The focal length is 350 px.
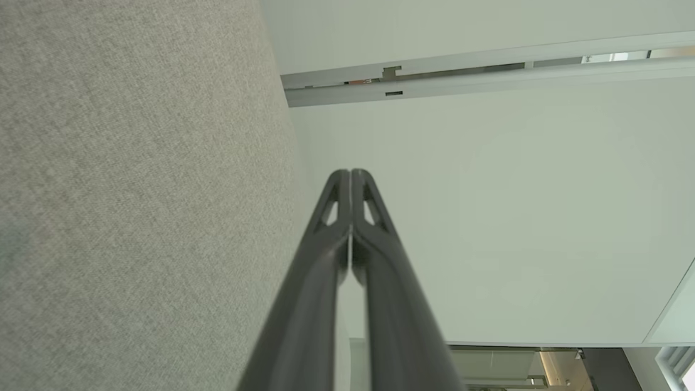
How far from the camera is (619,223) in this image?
2.739 ft

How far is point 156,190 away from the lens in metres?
0.189

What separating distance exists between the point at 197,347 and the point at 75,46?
0.601 ft

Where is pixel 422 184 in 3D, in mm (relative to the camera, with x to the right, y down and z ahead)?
(180, -29, 825)

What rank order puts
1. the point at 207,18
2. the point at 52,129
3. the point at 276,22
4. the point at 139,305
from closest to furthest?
the point at 52,129 < the point at 139,305 < the point at 207,18 < the point at 276,22

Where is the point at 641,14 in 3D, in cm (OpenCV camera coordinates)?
(50.7, -30.9, 55.3)

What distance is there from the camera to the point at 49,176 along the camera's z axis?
133mm

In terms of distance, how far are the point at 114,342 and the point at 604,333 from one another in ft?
4.432

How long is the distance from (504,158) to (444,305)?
551 millimetres

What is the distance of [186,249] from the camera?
0.214 m

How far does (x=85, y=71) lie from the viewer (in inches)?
5.69

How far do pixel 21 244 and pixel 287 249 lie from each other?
0.257 metres

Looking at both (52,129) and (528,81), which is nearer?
(52,129)

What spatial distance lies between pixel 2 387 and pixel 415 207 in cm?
81.0

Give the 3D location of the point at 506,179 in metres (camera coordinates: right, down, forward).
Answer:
(0.363, -0.039, 0.790)

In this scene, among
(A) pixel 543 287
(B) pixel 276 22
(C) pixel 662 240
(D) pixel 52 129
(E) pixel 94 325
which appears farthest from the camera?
(A) pixel 543 287

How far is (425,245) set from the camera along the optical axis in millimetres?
951

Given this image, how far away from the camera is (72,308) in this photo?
14.5 centimetres

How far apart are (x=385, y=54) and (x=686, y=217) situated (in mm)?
811

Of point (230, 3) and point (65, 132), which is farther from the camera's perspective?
point (230, 3)

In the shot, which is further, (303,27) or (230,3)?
(303,27)

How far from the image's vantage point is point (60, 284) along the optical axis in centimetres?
13.9

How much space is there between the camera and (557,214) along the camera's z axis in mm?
837
